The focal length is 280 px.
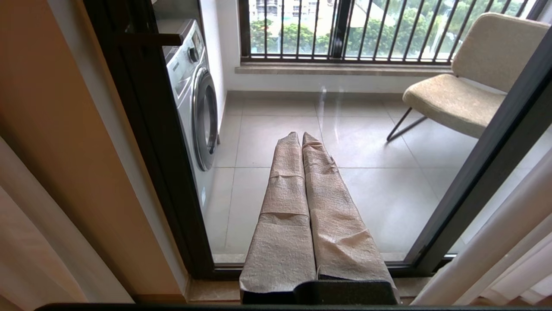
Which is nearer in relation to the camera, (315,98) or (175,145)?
(175,145)

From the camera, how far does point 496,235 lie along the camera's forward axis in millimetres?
734

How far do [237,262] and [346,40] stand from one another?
1797mm

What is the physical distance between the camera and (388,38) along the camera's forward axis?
7.013 feet

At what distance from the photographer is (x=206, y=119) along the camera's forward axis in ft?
4.510

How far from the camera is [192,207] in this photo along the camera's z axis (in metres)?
0.915

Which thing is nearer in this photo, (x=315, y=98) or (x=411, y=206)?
(x=411, y=206)

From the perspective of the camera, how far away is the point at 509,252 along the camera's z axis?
74.6 cm

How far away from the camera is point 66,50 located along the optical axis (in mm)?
486

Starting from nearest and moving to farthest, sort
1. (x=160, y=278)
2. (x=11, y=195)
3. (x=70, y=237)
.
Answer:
(x=11, y=195), (x=70, y=237), (x=160, y=278)

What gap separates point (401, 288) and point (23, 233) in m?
1.331

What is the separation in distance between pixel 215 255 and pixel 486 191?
43.72 inches

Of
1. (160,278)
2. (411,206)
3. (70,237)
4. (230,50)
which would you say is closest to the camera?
(70,237)

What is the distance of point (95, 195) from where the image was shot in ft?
2.382

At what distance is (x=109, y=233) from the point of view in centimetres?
83.5

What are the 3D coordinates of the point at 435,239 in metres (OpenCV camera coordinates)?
(0.612, 0.290, 1.087)

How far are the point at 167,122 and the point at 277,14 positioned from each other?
1663mm

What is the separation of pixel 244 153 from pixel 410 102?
1.088 m

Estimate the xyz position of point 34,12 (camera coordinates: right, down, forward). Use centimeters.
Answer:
(-39.5, -24.8, 44.7)

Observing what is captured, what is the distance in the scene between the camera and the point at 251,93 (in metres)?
2.272

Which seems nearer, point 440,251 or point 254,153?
point 440,251

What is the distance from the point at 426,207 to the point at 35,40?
1763 millimetres

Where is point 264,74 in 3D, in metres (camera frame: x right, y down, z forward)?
(-0.102, -0.704, 2.172)
